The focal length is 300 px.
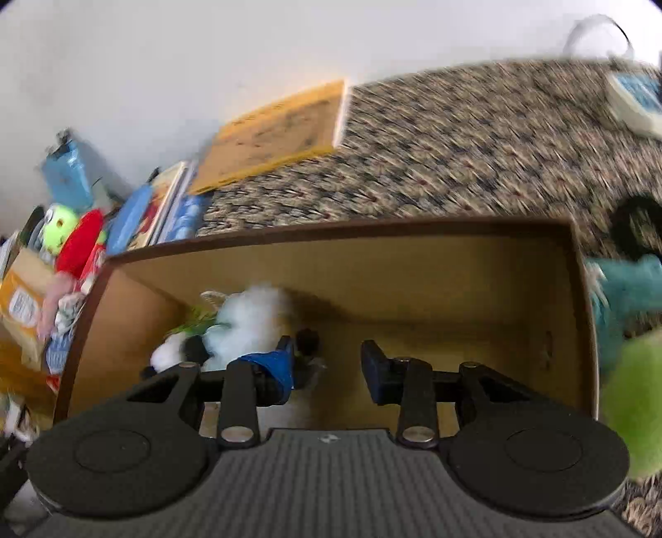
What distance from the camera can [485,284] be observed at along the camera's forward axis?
0.448ft

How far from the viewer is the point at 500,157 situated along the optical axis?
0.246 metres

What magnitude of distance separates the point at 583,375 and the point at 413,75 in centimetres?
44.9

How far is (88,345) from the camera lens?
198mm

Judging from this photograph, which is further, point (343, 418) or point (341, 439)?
point (343, 418)

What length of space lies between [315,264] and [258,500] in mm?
126

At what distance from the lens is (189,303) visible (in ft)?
0.876

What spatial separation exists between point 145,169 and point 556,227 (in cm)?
80.0

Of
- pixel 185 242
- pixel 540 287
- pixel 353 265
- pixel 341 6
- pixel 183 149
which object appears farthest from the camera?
pixel 183 149

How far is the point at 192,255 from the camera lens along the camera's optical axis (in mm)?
182

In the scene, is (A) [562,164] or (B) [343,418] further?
(A) [562,164]

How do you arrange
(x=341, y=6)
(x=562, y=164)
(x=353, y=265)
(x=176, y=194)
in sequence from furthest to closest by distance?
(x=176, y=194)
(x=341, y=6)
(x=562, y=164)
(x=353, y=265)

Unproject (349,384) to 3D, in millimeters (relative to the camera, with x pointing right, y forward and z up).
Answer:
(13, 199, -78)

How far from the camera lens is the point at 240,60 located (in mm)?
401

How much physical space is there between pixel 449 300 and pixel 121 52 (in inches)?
25.26

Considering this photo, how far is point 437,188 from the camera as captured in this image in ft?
0.849

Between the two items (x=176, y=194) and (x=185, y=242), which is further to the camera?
(x=176, y=194)

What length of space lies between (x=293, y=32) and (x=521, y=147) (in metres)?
0.352

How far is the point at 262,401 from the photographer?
0.291ft

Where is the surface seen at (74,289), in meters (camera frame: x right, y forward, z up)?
(-0.541, 0.485, -0.045)

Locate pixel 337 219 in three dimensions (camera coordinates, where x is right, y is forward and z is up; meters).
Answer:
(0.007, 0.289, 0.047)

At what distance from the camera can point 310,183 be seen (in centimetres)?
33.3

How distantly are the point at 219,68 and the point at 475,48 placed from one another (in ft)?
1.333
